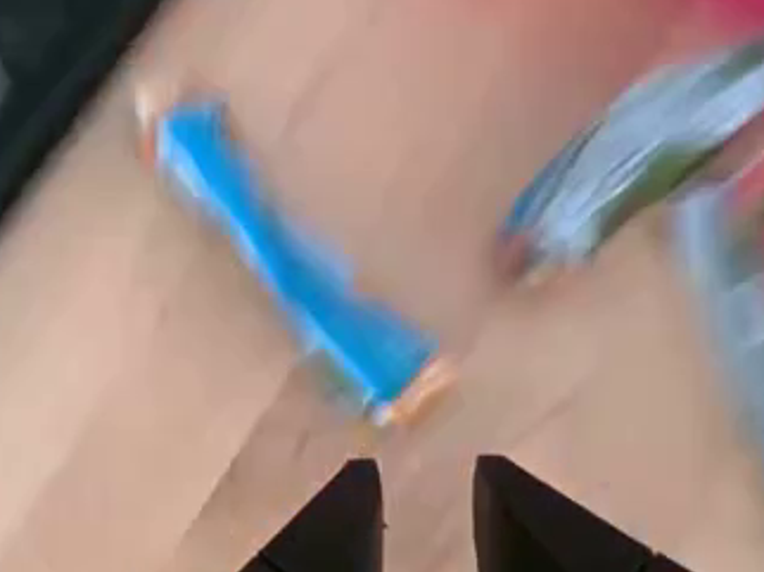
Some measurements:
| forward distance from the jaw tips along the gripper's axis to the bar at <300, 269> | 17.9 centimeters |
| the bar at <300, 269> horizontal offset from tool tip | 2.9 centimeters left |
